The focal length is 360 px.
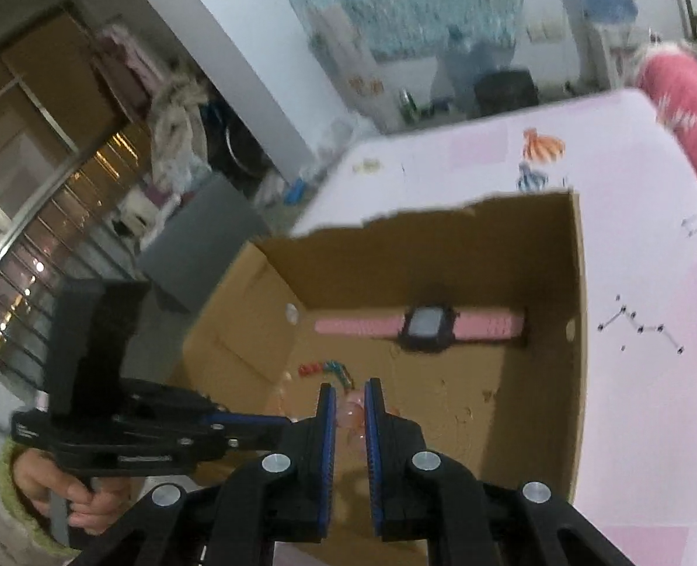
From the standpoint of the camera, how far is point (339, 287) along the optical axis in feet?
1.127

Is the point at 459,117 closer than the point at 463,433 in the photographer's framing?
No

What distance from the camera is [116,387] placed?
182mm

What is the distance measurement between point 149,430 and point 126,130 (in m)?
2.660

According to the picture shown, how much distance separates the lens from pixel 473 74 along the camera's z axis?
4.671 feet

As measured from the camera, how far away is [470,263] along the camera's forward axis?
0.254m

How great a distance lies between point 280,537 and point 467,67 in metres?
1.830

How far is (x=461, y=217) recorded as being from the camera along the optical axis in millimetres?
227

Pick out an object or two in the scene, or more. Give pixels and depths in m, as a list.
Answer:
- glossy pale pink table [643, 399]: 0.163 m

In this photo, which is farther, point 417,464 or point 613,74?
point 613,74

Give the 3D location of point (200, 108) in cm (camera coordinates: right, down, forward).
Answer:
(-79.3, -95.4, 166.3)

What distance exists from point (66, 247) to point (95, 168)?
574 millimetres

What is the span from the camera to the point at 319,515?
0.207ft

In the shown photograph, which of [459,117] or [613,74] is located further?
[459,117]

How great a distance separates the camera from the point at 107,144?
1962mm

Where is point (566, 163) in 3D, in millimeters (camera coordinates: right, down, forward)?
(253, -144, 347)

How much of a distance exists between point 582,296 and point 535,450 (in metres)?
0.118

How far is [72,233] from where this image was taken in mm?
1842
